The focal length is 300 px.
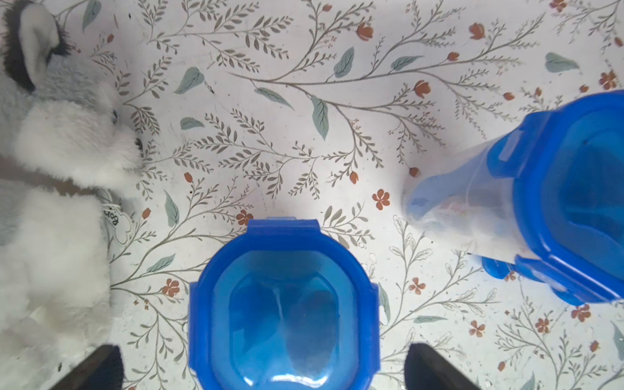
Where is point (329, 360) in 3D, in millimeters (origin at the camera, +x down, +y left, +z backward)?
(64, -6, -128)

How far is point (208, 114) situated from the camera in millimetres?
270

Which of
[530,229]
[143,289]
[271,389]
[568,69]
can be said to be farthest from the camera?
[568,69]

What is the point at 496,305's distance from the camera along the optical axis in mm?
288

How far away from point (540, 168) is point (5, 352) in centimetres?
28.9

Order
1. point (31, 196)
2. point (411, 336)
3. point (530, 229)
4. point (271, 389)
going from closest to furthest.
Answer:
point (271, 389) < point (530, 229) < point (31, 196) < point (411, 336)

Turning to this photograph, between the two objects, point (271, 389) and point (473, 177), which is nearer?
point (271, 389)

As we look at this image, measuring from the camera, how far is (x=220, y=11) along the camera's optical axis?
0.274 meters

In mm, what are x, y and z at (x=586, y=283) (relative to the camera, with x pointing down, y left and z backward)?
(35, -114, -146)

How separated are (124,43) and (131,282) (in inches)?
8.30

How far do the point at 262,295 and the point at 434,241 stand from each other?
198 millimetres

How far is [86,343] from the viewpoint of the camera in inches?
8.24

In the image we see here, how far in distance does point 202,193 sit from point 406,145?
190 millimetres

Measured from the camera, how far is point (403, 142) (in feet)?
0.939

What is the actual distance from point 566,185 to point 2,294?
296mm

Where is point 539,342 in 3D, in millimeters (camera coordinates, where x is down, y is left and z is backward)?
(118, -192, -291)

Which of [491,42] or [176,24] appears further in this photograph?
[491,42]

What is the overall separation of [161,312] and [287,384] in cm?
18.6

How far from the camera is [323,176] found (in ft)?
0.912

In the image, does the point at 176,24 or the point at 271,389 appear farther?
the point at 176,24

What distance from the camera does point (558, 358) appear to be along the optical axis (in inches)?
11.47

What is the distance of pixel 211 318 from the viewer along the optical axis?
0.127 metres

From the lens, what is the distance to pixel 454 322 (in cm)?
28.4
